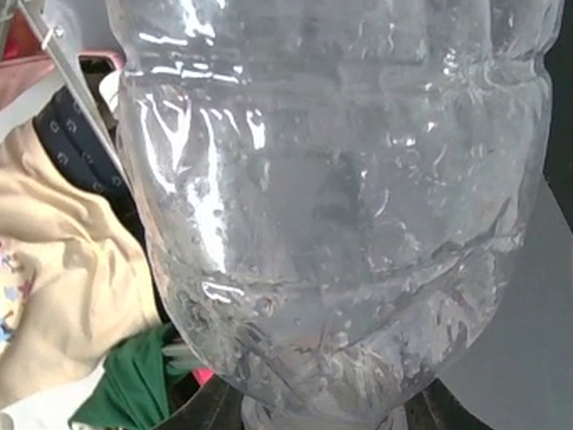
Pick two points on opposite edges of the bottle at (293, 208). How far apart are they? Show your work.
Physical size ≈ 5.6 cm
Edge pixels: (141, 208), (530, 208)
Size in pixels = 530 − 141 = 389 px
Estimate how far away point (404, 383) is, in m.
0.10
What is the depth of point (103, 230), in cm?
90.3
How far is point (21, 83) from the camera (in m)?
0.80
